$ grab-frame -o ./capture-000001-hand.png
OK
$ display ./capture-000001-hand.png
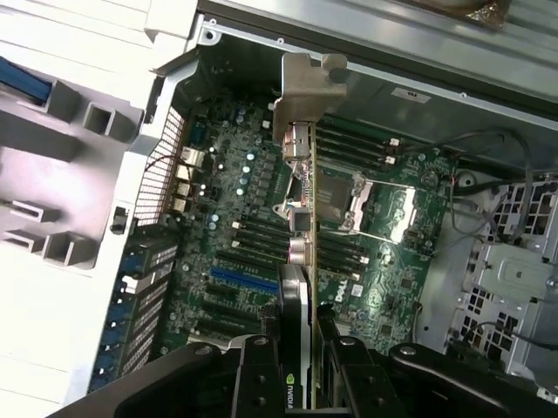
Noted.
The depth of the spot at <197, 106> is 36.3cm.
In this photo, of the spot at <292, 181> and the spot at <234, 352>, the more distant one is the spot at <292, 181>.
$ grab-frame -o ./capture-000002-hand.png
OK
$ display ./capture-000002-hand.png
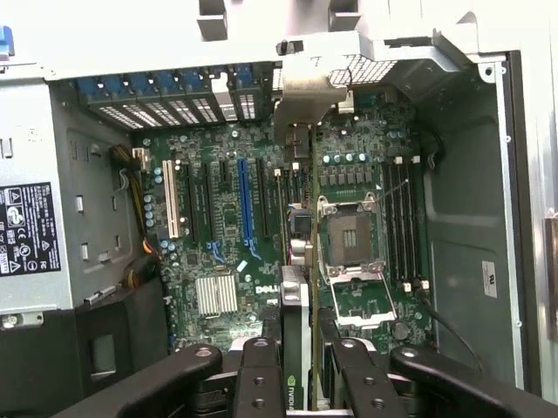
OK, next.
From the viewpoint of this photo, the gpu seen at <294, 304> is 13.4cm away.
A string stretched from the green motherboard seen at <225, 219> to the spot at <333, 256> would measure 13.0cm.
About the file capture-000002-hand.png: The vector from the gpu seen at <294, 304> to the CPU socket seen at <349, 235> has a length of 27.2cm.
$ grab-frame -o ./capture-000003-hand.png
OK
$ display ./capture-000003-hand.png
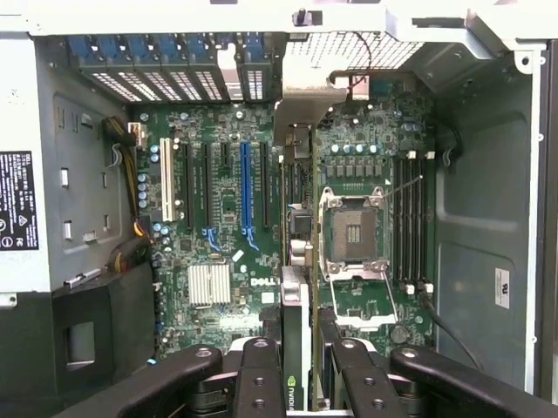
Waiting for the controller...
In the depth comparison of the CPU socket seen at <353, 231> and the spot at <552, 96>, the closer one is the spot at <552, 96>.
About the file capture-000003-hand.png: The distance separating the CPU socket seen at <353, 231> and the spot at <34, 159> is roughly 28.9cm.
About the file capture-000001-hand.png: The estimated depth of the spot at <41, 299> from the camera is 41.0cm.
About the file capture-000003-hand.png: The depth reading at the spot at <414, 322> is 38.3cm.
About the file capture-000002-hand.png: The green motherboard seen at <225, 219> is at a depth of 39.2cm.
